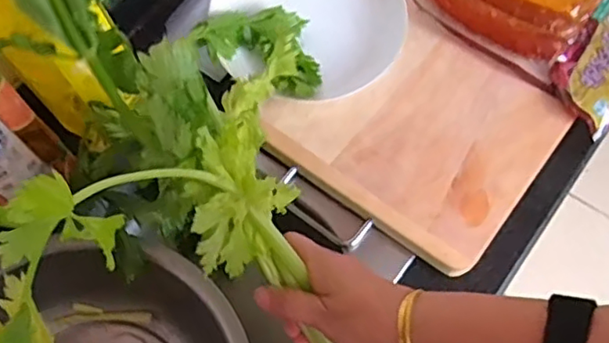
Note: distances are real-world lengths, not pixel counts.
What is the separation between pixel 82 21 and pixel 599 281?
142.4cm

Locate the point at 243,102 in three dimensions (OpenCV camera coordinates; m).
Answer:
(-0.043, -0.047, 0.426)

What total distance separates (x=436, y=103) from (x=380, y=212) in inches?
5.38

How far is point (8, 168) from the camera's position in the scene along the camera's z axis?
1.757 feet

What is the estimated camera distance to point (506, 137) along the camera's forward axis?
62.6 cm

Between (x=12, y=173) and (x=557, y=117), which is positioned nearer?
(x=12, y=173)

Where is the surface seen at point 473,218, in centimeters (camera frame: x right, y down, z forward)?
(16.2, 4.7, 58.7)

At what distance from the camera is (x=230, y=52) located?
25.07 inches

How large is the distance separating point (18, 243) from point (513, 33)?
1.763 ft

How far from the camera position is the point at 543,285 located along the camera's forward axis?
1491mm

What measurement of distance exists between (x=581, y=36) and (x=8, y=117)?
567 mm

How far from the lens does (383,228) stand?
601mm

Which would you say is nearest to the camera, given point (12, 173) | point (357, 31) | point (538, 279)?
point (12, 173)

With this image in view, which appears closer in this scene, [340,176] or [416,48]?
[340,176]

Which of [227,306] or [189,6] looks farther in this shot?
[189,6]

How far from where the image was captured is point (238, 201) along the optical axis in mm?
400

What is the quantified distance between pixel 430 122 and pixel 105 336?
423 millimetres

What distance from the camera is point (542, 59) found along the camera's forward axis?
2.129 ft

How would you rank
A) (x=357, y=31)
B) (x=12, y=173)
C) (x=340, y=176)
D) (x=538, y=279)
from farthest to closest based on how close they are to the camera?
(x=538, y=279)
(x=357, y=31)
(x=340, y=176)
(x=12, y=173)

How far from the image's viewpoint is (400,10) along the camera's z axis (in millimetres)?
656

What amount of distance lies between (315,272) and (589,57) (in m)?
0.407

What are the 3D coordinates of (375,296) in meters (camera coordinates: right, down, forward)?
(0.048, 0.085, 0.407)

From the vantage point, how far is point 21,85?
588 millimetres
